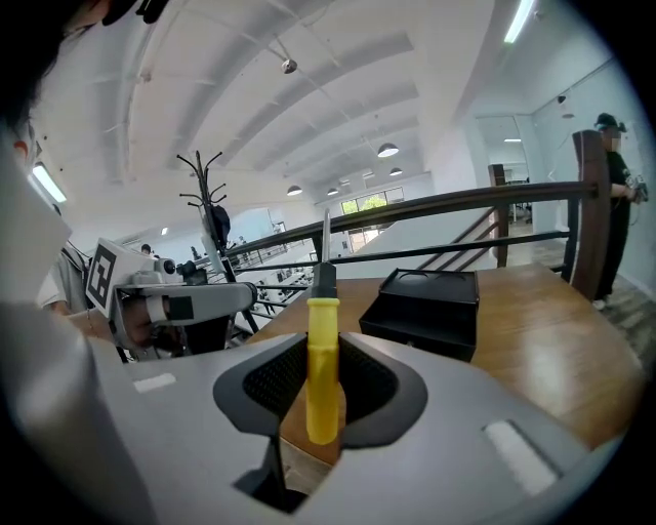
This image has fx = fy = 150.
**how far away is the surface at (x=329, y=119) from the camera in this shot**
10.1 ft.

**how far away is the surface at (x=468, y=234) from the camera in this shot**
5.0 ft.

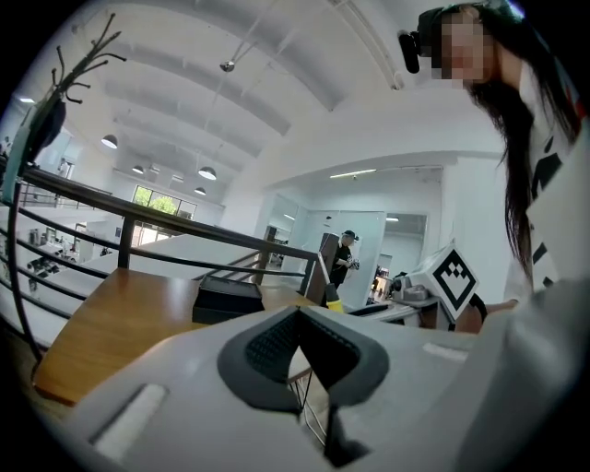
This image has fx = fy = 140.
**how far away is the surface at (x=249, y=170) from the camera in this shot**
13.4 ft.

**how far away is the surface at (x=338, y=197) from the camera in this shot**
12.0 ft.

